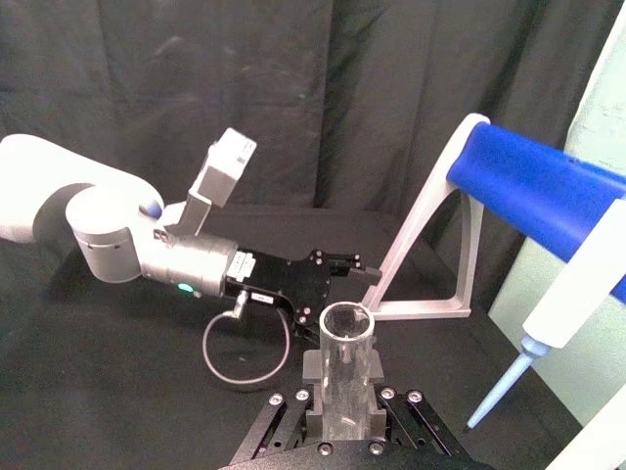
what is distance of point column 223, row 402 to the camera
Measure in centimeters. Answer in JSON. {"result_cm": 37.8}
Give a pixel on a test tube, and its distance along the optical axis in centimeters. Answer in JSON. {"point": [346, 372], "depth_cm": 12.6}
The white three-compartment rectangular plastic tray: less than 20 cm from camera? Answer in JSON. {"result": null}
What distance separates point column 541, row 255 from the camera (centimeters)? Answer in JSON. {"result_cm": 83.6}
